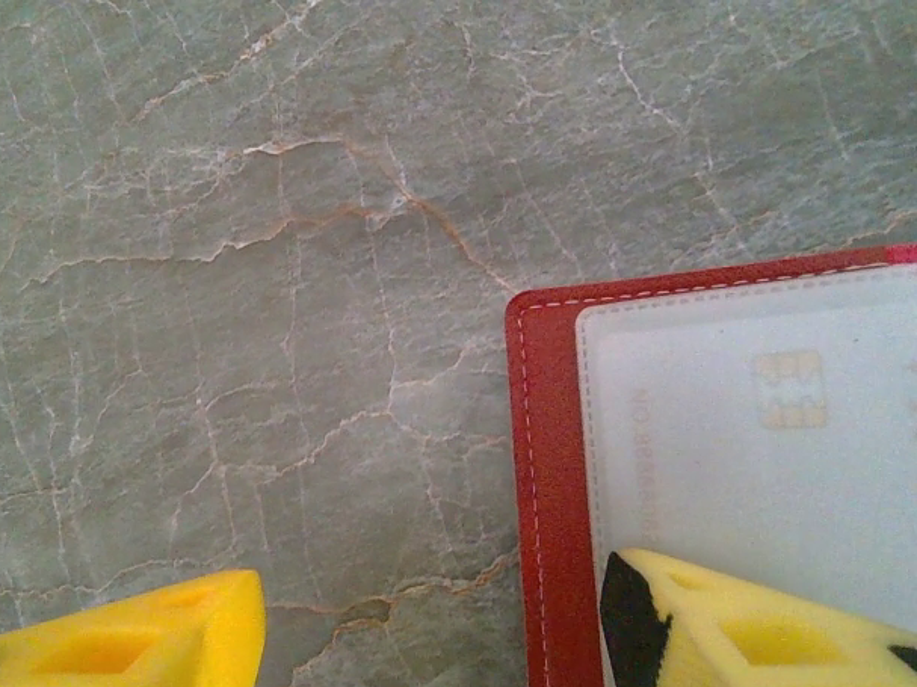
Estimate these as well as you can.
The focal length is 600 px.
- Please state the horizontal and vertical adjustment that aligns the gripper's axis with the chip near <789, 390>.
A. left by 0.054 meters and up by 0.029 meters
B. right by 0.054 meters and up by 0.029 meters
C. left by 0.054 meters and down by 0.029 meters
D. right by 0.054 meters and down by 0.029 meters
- B
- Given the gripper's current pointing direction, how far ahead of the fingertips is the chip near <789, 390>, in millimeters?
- 11 millimeters
